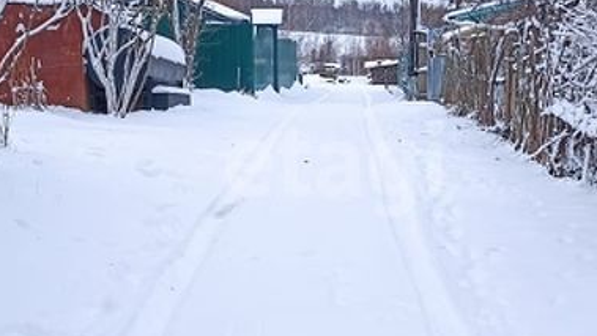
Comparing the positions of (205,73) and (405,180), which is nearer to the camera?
(405,180)

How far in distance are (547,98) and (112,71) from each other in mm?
7628

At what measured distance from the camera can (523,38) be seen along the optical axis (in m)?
10.7

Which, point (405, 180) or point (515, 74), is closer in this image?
point (405, 180)

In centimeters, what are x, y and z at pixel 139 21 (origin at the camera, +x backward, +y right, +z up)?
(-1449, -282, 262)

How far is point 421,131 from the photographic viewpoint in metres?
14.1

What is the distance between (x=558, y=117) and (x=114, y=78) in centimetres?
817

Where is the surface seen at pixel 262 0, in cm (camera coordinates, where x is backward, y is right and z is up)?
(-5567, -246, 1155)

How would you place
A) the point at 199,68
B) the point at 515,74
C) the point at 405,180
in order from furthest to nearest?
the point at 199,68, the point at 515,74, the point at 405,180

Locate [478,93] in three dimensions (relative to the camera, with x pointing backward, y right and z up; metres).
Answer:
(-14.70, 3.32, 1.37)

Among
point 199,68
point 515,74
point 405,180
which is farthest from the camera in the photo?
point 199,68

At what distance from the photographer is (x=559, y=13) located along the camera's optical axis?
9.80m

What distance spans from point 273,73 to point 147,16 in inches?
537

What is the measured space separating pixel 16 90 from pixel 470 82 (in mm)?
8254

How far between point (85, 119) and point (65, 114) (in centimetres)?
62

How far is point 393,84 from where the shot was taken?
38986mm

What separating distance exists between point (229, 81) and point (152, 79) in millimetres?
9141

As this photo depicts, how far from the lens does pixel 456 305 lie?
442cm

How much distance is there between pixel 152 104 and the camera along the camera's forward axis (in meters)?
15.6

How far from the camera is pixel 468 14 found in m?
17.3

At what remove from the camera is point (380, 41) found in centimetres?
6082

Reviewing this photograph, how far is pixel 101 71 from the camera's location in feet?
45.5
